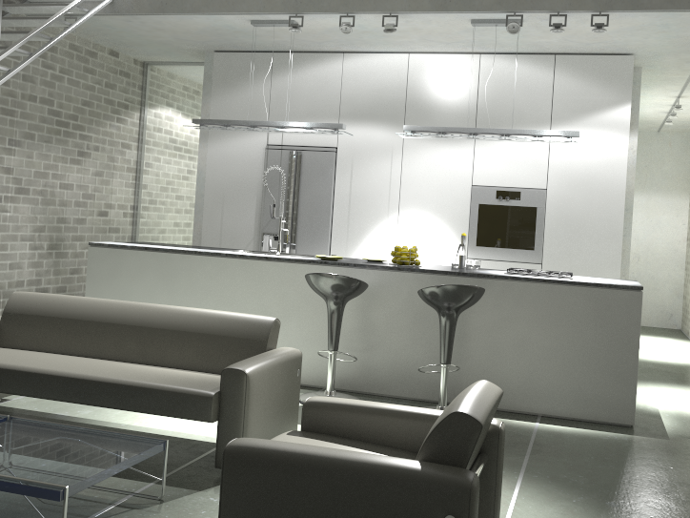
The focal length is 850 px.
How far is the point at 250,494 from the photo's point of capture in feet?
9.08

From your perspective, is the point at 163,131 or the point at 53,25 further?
the point at 163,131

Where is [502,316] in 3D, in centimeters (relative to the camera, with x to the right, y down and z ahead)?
(114, 41, 613)

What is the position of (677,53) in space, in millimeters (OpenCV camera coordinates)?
(2994, -1847, 7523)

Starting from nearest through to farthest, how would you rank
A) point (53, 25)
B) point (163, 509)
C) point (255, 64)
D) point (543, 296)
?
1. point (163, 509)
2. point (543, 296)
3. point (53, 25)
4. point (255, 64)

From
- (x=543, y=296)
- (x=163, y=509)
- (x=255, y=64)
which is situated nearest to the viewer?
(x=163, y=509)

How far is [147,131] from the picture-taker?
976 cm

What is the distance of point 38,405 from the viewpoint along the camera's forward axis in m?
5.41

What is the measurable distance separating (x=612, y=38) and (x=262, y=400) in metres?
4.65

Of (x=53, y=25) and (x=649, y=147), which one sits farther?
(x=649, y=147)

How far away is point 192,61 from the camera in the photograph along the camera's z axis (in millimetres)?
9546

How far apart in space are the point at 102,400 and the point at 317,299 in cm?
245

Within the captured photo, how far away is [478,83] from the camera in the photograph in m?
8.02

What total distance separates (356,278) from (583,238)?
2.52 meters

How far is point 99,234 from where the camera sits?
30.2 feet

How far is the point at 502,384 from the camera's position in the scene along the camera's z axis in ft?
20.1

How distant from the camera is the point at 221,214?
8.81 metres

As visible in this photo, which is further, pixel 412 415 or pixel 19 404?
pixel 19 404

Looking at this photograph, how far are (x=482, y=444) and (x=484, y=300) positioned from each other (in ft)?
9.46

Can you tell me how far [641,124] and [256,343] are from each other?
30.1 feet

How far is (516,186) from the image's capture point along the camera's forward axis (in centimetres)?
794

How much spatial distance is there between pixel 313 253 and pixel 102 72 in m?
3.03

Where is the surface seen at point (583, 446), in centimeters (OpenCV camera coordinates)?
(148, 116, 528)
